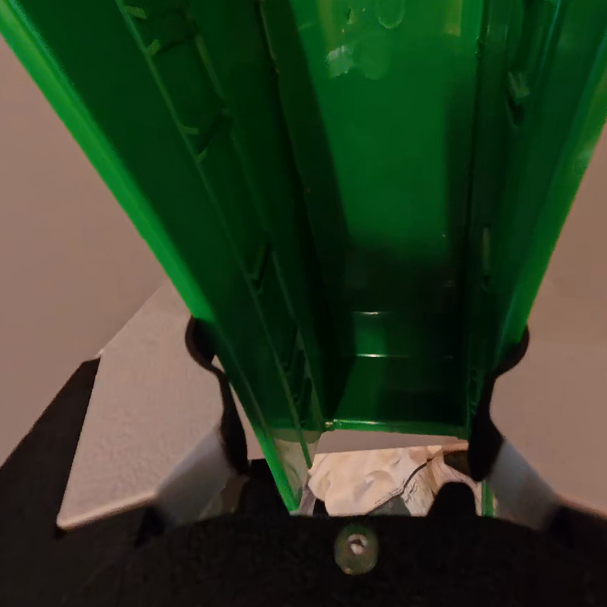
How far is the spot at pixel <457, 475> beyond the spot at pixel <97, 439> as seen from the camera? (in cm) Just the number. 40.0
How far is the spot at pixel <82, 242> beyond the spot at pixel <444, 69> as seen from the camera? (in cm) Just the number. 23.4
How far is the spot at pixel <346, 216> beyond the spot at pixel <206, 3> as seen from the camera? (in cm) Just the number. 7.2
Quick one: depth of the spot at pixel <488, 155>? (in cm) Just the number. 10.6
